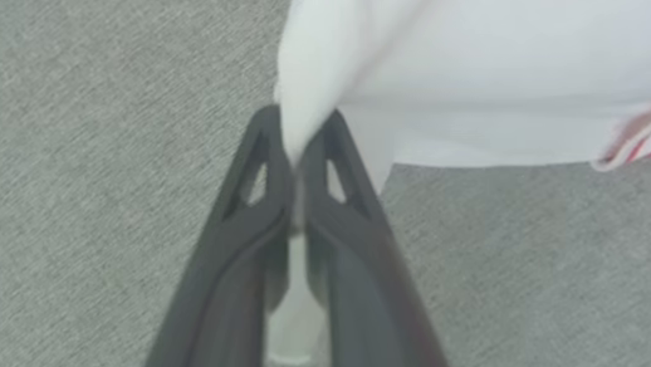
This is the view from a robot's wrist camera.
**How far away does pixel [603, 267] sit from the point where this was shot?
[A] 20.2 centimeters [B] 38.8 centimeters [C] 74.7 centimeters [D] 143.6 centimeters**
A

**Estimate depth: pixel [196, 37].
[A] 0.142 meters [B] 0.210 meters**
B

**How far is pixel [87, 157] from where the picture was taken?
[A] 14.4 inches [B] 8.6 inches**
B

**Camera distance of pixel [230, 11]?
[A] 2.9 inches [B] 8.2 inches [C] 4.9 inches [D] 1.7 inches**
B

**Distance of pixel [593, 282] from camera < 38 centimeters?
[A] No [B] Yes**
B

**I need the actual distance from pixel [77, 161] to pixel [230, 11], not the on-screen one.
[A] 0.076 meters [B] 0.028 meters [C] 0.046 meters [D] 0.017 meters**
A

